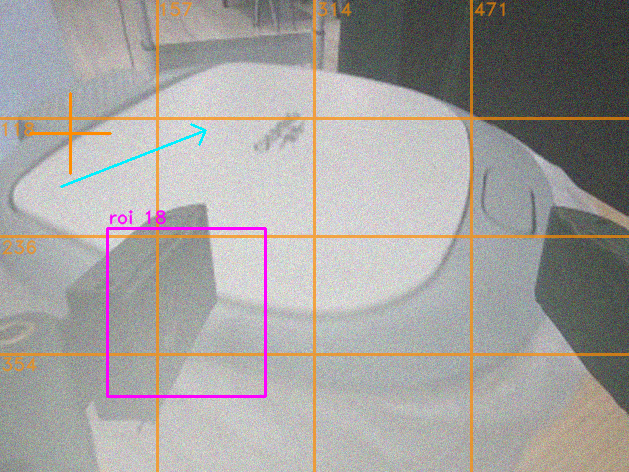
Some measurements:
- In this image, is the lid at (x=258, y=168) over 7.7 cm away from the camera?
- yes
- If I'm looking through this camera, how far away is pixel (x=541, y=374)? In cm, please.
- 11.9 cm
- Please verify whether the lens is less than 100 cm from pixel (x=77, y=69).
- no
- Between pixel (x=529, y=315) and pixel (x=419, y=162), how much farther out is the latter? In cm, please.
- 5.0 cm
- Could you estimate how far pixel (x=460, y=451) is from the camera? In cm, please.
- 11.1 cm
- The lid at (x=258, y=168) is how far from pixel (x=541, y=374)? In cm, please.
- 11.8 cm
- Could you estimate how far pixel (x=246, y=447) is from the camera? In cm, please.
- 11.3 cm
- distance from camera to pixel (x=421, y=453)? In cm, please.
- 10.8 cm
